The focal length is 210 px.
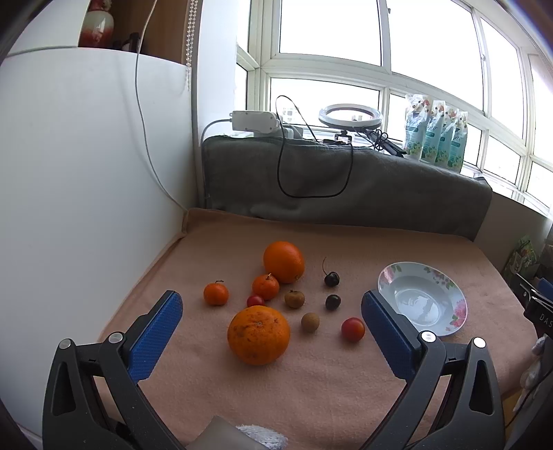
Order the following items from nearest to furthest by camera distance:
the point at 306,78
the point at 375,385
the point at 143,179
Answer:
the point at 375,385, the point at 143,179, the point at 306,78

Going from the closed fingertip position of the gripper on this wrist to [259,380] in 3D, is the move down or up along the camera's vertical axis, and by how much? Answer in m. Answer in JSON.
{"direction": "down", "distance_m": 0.136}

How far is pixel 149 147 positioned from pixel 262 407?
1.347ft

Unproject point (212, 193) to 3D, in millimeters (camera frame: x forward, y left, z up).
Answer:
(502, 148, 90)

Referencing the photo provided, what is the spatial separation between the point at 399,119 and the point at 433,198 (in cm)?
87.8

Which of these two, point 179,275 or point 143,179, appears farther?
point 179,275

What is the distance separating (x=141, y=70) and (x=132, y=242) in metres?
0.290

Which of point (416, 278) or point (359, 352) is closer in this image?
point (359, 352)

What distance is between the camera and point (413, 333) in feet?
0.208

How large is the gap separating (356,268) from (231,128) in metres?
0.439

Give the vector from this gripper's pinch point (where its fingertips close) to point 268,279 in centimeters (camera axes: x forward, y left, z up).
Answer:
(18.5, 0.7, -4.0)

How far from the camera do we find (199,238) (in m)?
0.449

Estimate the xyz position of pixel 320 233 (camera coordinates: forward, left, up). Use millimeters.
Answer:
(478, -109, -7)

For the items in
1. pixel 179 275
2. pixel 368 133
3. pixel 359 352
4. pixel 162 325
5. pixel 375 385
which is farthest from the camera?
pixel 368 133

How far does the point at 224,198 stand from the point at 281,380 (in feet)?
1.363

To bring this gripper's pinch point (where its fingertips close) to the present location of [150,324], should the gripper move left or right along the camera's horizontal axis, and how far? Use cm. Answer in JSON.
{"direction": "left", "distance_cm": 5.2}

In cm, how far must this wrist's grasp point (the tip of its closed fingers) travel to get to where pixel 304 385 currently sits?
15.9

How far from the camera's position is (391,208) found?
445mm

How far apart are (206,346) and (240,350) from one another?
0.199 ft

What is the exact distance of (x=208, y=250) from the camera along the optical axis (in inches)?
16.33

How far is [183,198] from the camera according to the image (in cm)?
45.3

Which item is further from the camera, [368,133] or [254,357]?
[368,133]

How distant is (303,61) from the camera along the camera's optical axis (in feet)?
2.860

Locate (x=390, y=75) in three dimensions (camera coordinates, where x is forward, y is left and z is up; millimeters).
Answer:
(817, -656, 863)

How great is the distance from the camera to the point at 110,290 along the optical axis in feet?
0.794

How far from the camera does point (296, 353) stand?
0.232 metres

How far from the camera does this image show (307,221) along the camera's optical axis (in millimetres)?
482
